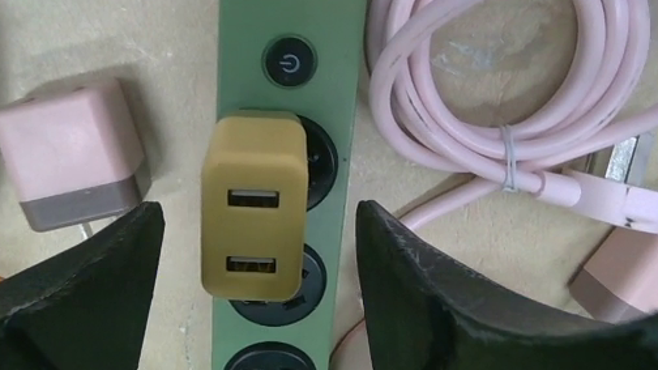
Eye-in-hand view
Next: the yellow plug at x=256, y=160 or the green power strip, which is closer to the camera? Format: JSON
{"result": "yellow plug"}

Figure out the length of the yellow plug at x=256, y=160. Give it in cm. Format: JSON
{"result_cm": 5.2}

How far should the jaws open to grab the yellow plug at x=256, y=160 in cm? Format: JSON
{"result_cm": 2.5}

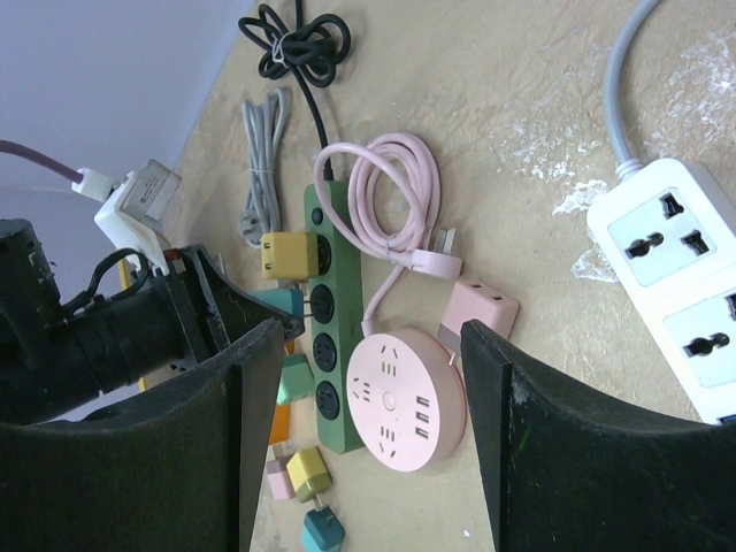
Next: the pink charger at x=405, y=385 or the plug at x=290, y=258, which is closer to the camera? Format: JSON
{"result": "pink charger"}

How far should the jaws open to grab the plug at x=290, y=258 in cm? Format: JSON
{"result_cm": 4.9}

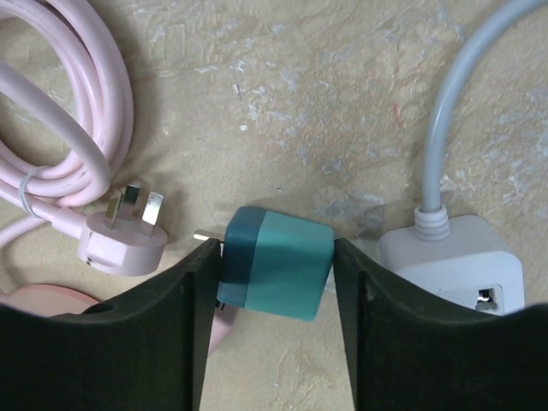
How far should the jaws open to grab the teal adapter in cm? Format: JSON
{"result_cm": 4.4}

